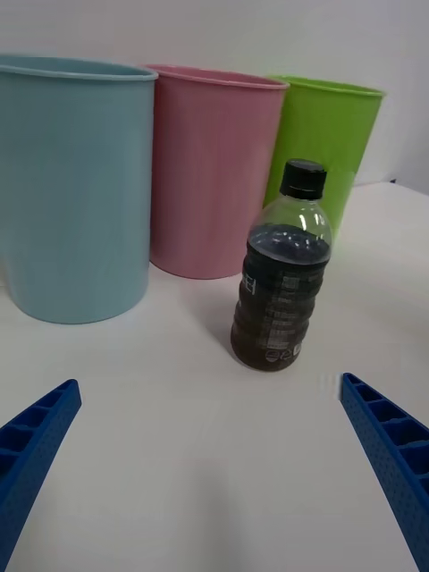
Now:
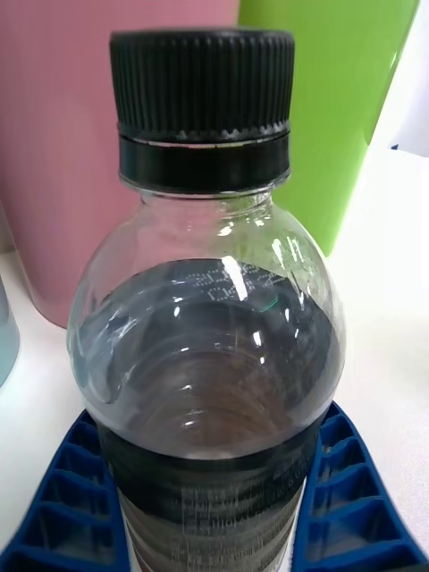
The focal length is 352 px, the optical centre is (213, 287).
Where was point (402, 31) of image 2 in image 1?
[369, 121]
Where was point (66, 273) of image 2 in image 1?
[181, 239]
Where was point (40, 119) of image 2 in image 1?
[190, 163]
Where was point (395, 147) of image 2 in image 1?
[393, 181]
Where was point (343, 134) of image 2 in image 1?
[335, 174]
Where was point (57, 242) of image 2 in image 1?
[181, 222]
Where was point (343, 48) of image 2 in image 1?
[335, 130]
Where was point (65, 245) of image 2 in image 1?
[185, 223]
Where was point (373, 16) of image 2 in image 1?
[350, 115]
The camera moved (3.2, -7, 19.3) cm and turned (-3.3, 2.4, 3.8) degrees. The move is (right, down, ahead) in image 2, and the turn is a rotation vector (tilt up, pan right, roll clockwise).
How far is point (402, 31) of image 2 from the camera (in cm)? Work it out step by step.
Same point in image 1: (369, 121)
Lens distortion: small
Corrected for the turn = (369, 121) rotated by (3.3, -2.4, -3.8) degrees = (344, 89)
Disparity in x = 344 - 402 = -58 px
Pixels from centre = 344 - 213 = 131 px
Depth = (focal length * move right - pixels from centre * move ahead) / disparity = (352 * 3.2 - 131 * 19.3) / (-58) = (1126.4 - 2528.3) / (-58) = -1401.9 / (-58) = 24.2 cm
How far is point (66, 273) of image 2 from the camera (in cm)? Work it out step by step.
Same point in image 1: (181, 239)
Lens distortion: small
Corrected for the turn = (181, 239) rotated by (3.3, -2.4, -3.8) degrees = (162, 221)
Disparity in x = 162 - 66 = 96 px
Pixels from centre = 162 - 213 = -51 px
Depth = (focal length * move right - pixels from centre * move ahead) / disparity = (352 * 3.2 - (-51) * 19.3) / 96 = (1126.4 - (-984.3)) / 96 = 2110.7 / 96 = 22.0 cm
